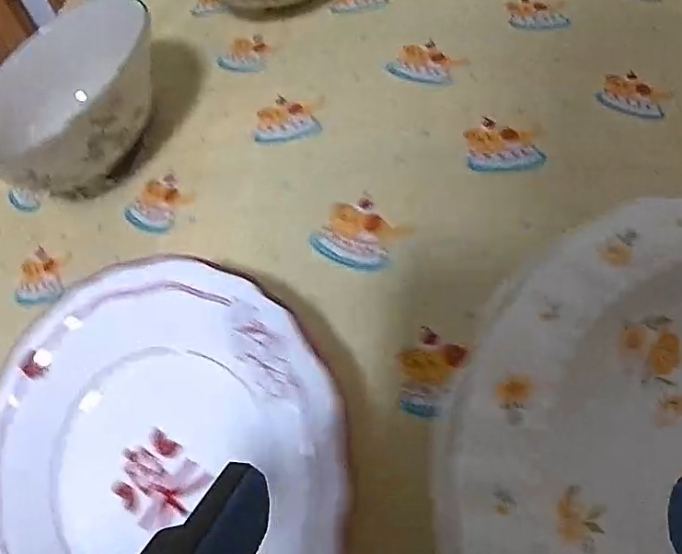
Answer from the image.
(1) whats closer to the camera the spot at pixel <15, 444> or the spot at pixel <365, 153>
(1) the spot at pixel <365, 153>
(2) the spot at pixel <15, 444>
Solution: (2) the spot at pixel <15, 444>
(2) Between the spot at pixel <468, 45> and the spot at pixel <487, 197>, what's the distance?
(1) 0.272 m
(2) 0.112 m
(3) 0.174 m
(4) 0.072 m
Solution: (2) 0.112 m
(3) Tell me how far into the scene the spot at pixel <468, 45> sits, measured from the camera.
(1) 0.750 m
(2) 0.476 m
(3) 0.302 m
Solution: (3) 0.302 m
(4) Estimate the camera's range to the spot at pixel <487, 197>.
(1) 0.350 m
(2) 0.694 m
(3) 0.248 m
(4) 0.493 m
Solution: (3) 0.248 m
